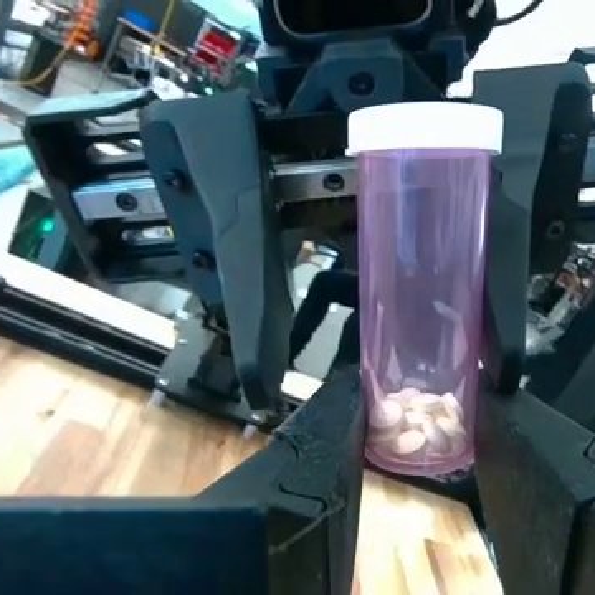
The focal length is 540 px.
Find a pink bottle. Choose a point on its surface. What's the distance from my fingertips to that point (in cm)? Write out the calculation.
Where the fingertips would meet: pixel (426, 395), depth: about 11.0 cm
Pink bottle: pixel (423, 146), depth: about 9.0 cm
Forward = object depth - fingertip depth = 9.0 - 11.0 = -2.0 cm
Right of the fingertips: about -0.2 cm
Down from the fingertips: about -4.5 cm
Total distance = sqrt(forward^2 + right^2 + down^2) = sqrt((-2.0)^2 + (-0.2)^2 + (-4.5)^2) = 4.9 cm
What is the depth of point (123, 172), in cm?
16.4
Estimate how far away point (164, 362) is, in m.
0.611
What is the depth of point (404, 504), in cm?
63.6
